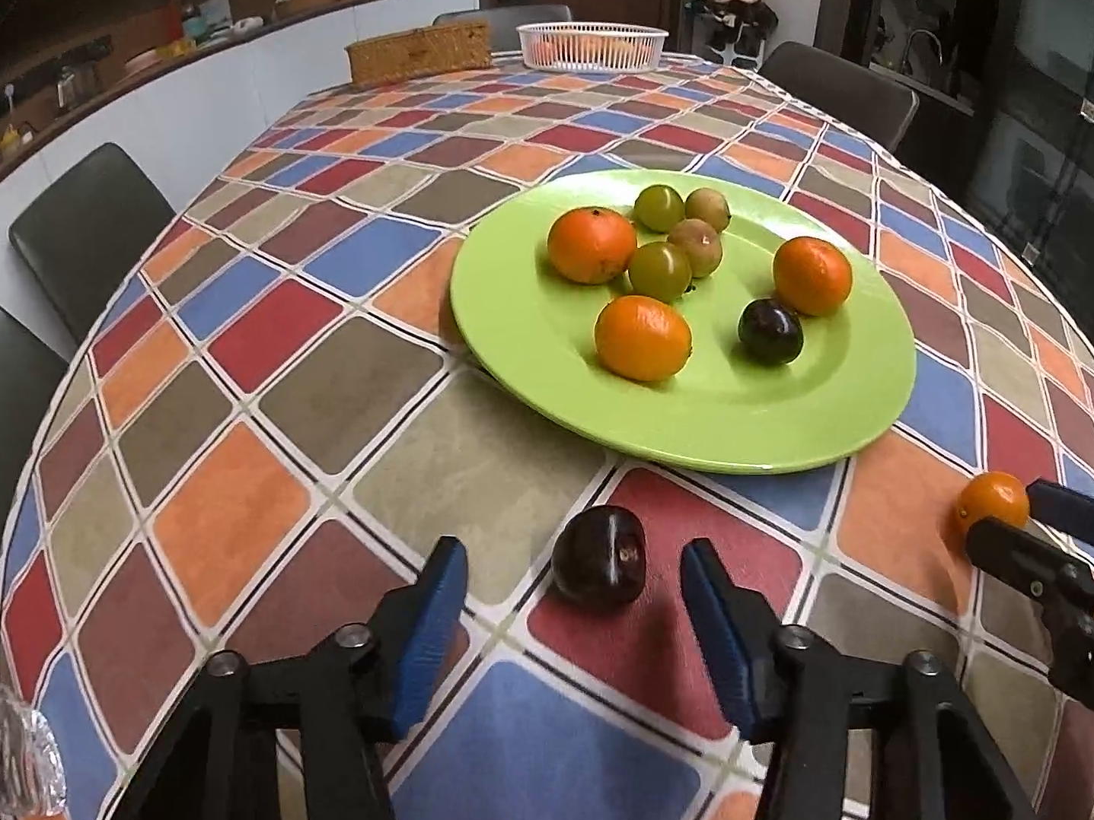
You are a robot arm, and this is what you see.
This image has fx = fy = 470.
**Question:** Were the green plate at 731,429 exchanged with an item placed at the very middle of the picture, in which direction, left or right, would the item be carried? Answer in JSON.
**Answer:** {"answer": "right"}

**Question:** Mirror this picture across its horizontal midline: is the green plate at 731,429 now left or right of centre? Answer in JSON.
**Answer:** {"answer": "right"}

